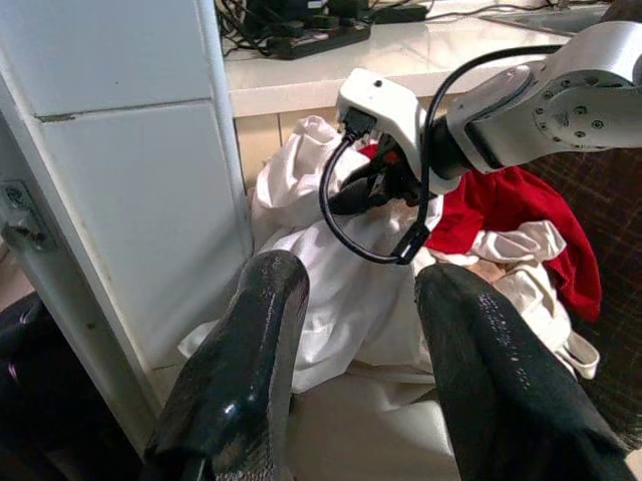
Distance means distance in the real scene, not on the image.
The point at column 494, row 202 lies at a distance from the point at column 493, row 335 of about 39 centimeters.
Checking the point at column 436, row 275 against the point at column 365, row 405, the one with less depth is the point at column 436, row 275.
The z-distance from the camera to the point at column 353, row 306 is 33 centimeters.
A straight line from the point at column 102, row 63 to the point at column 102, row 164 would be 7 centimeters long.
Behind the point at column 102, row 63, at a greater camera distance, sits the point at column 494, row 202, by 16 centimeters.
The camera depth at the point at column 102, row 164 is 30 centimeters.
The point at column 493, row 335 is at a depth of 7 centimeters.
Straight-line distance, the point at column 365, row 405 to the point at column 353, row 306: 8 centimeters.
